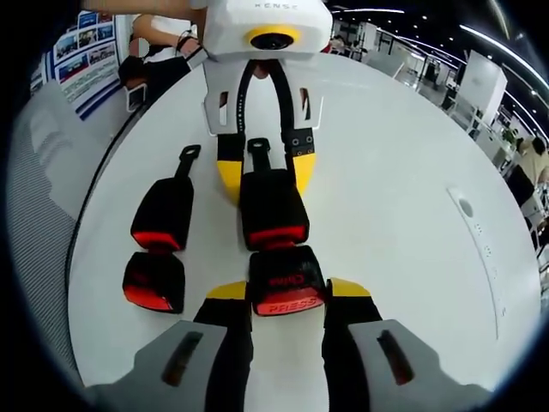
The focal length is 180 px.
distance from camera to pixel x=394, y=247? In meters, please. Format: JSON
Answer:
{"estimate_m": 0.15}
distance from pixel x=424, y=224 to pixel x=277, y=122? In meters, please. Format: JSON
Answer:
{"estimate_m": 0.26}
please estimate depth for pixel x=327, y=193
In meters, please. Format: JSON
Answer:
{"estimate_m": 0.19}
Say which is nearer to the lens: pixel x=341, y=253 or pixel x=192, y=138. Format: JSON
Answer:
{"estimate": "pixel x=341, y=253"}
